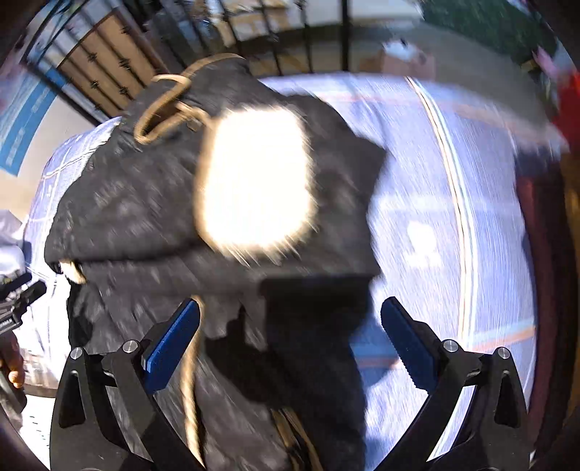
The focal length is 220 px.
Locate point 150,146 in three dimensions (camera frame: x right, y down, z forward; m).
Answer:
(-0.176, -0.114, 0.224)

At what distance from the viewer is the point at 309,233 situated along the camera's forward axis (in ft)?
0.511

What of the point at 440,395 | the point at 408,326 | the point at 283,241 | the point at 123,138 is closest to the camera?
the point at 440,395

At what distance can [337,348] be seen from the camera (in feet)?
0.535

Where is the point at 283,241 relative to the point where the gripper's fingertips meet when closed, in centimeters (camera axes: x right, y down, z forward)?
(-0.6, -3.4, 2.8)

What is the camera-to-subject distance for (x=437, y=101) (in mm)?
227

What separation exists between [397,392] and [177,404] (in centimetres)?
22.4

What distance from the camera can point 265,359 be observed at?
167mm

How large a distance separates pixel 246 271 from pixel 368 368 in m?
0.148

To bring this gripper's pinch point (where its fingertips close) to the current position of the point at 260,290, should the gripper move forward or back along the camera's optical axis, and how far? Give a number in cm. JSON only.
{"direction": "forward", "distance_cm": 4.1}

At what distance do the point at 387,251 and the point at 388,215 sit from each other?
3.8 centimetres

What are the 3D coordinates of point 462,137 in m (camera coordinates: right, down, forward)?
(0.230, -0.134, 0.209)

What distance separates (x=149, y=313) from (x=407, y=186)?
308 millimetres

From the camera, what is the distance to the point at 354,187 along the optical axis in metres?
0.163

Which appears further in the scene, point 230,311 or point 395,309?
point 230,311

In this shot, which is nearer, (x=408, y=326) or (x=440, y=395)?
(x=440, y=395)

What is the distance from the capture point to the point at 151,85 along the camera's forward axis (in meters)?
0.235

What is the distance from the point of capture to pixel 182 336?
3.34 inches

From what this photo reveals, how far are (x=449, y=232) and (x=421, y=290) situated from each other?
70mm

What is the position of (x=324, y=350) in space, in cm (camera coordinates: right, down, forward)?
(2.7, 9.1, 16.2)

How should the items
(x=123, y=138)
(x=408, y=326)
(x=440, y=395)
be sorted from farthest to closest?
(x=123, y=138) → (x=408, y=326) → (x=440, y=395)

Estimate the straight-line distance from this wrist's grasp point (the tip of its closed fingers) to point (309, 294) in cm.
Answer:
3.9

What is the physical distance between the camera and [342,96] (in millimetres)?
254

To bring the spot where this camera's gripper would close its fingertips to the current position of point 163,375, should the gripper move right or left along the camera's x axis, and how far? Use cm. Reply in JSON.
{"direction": "left", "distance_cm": 5.0}

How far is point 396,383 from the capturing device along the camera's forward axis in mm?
168

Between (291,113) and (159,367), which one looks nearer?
(159,367)
